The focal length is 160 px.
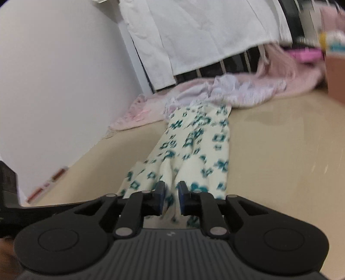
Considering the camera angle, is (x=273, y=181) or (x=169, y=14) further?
(x=169, y=14)

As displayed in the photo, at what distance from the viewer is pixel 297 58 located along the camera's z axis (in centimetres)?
40.1

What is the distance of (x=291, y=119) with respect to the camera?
28.9 centimetres

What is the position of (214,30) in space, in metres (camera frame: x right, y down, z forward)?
(0.183, -0.486, 0.581)

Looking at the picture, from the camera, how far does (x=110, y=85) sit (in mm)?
740

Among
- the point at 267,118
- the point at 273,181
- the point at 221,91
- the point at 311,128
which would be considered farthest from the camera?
the point at 221,91

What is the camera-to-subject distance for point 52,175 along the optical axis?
1.418 ft

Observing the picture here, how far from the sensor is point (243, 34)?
516 millimetres

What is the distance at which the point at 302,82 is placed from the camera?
378 millimetres

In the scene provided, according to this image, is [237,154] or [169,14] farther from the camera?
[169,14]

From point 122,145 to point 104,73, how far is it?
45.5 cm

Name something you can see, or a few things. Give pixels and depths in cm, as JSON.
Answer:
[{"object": "cream cloth", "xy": [194, 146], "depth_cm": 30.3}]

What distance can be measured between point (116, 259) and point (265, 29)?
0.758 metres

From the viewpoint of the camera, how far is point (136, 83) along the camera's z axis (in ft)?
3.085

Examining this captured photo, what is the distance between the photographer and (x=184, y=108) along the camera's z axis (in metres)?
0.460

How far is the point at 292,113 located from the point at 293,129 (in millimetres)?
87

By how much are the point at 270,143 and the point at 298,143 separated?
54 millimetres

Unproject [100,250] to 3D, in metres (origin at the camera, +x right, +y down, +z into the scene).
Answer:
(-0.025, 0.038, 0.042)
